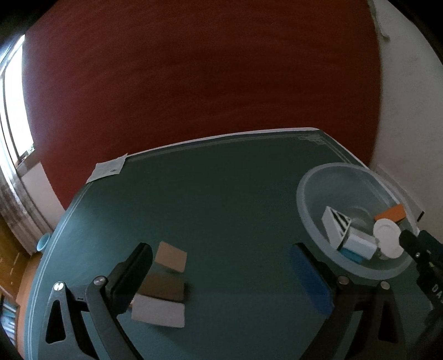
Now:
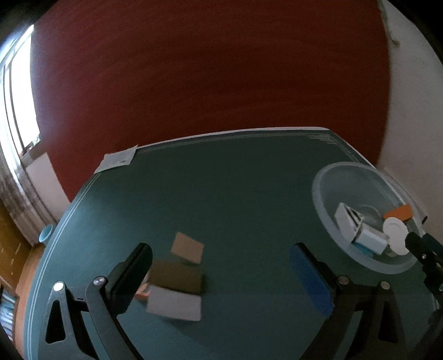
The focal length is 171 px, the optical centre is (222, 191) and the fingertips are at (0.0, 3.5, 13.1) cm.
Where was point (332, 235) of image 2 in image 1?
[316, 242]
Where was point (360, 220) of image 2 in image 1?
[348, 224]
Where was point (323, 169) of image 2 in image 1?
[310, 171]
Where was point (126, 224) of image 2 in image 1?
[117, 233]
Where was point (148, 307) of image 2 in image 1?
[132, 314]
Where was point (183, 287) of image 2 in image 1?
[166, 295]
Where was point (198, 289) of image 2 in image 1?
[181, 297]
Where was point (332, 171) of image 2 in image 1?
[320, 174]
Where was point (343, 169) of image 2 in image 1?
[332, 170]
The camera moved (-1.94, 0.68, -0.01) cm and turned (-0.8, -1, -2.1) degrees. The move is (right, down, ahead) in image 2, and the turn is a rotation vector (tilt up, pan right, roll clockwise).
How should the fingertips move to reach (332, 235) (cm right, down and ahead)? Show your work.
Match in image 1: (316, 242)
Lens distortion: too large to triangulate
Estimated depth ≈ 15.5 cm
Right of the camera ≈ 12.1 cm
Down from the camera ≈ 4.9 cm
From the fingertips = (right, down, depth) - fingertips = (12.1, 4.9, 15.5) - (0.0, 3.5, 13.1) = (12.1, 1.4, 2.4) cm
Between the fingers? no
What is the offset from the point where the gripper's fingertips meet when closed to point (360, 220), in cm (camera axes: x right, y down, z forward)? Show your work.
Match in image 1: (348, 224)
Lens distortion: too large to triangulate
Estimated depth ≈ 15.6 cm
Right of the camera ≈ 16.9 cm
Down from the camera ≈ 3.5 cm
From the fingertips = (right, down, depth) - fingertips = (16.9, 3.5, 15.6) - (0.0, 3.5, 13.1) = (16.9, 0.0, 2.5) cm
Between the fingers? no
